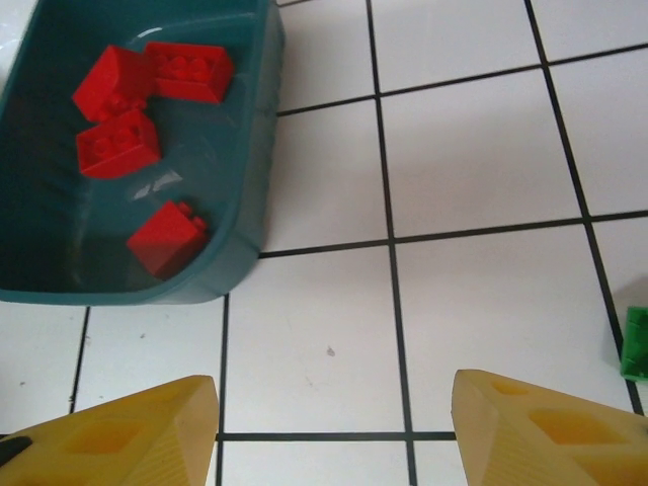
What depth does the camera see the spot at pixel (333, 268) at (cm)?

roughly 22.8 cm

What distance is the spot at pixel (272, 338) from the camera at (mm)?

roughly 224 mm

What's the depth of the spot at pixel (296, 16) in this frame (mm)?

roughly 297 mm

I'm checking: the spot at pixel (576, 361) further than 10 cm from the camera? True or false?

true

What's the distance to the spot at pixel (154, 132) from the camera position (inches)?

roughly 10.9 in

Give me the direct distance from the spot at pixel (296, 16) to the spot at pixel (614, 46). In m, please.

roughly 0.208 m

